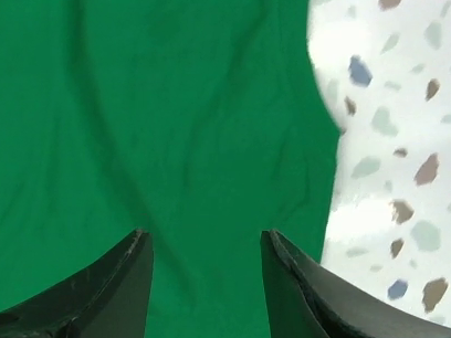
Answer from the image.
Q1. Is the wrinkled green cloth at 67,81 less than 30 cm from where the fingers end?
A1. yes

